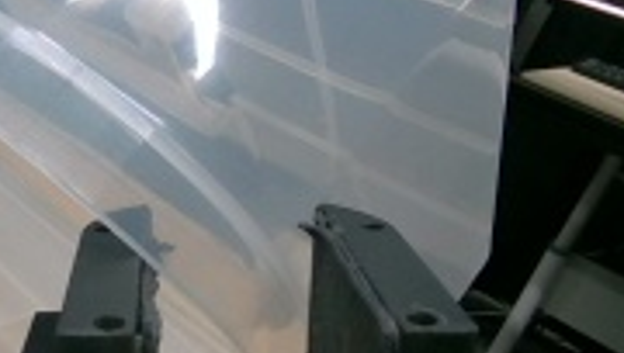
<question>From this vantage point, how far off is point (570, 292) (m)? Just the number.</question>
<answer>1.68</answer>
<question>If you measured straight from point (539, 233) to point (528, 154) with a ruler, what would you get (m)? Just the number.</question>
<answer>0.21</answer>
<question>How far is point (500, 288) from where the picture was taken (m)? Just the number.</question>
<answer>2.13</answer>
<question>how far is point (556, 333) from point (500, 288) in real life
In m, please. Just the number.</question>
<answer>0.18</answer>
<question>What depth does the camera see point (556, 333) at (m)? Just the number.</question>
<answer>2.02</answer>
